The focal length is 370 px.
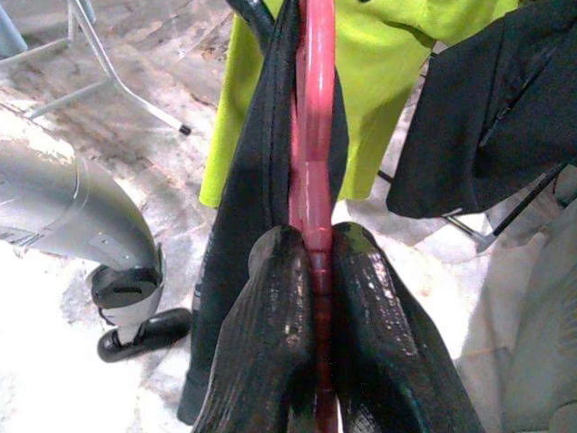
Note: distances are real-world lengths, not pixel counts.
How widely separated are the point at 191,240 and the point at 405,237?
0.560 m

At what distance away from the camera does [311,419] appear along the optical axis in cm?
6.4

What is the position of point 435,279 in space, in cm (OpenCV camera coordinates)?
(37.3, 16.0, 93.1)

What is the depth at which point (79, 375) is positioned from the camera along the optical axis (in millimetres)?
696

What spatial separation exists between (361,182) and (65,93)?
92.2cm

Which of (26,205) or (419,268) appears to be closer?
(26,205)

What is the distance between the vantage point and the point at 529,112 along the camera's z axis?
38.7 cm

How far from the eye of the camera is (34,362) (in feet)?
2.289

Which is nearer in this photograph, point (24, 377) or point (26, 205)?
point (26, 205)

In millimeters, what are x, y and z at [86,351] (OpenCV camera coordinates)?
(-400, 268, 720)

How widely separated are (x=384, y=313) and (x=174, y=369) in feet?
2.507

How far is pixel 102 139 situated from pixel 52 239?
82.9cm

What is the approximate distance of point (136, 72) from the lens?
1205 millimetres

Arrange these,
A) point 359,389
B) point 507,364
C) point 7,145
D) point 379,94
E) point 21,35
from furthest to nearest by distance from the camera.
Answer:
point 21,35 → point 507,364 → point 379,94 → point 7,145 → point 359,389

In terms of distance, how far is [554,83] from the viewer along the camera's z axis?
1.216 ft

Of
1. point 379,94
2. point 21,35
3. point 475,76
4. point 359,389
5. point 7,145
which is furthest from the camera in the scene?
point 21,35

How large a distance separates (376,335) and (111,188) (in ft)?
1.103

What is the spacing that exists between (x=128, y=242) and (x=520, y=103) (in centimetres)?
44.2

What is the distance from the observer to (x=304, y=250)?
0.076 metres

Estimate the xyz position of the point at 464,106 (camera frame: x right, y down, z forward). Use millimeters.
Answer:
(193, -120, 396)

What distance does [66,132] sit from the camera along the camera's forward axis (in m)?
1.018

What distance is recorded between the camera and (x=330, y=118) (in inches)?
3.34
